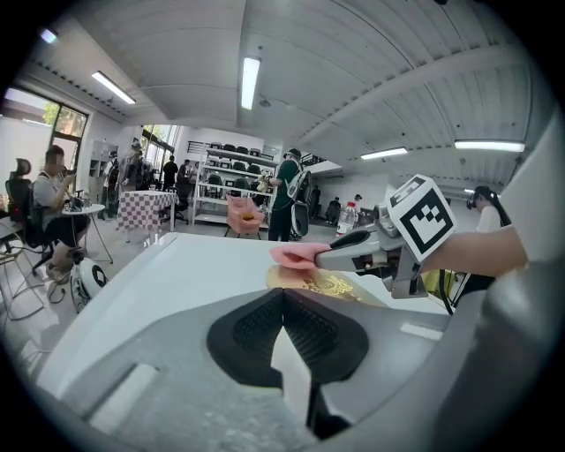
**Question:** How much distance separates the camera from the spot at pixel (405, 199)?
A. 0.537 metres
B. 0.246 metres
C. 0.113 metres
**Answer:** C

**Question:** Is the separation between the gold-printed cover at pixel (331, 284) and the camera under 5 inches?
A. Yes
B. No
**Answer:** B

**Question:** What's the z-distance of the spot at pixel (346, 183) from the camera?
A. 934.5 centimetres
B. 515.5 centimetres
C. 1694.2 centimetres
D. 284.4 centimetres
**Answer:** B

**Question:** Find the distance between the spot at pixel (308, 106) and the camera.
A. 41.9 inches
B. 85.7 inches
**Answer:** B

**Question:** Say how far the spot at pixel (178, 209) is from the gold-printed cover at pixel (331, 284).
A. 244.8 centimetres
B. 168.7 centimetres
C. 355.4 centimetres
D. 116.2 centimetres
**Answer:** C

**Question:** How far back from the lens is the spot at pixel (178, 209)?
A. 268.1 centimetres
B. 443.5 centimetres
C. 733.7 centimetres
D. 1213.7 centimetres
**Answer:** A

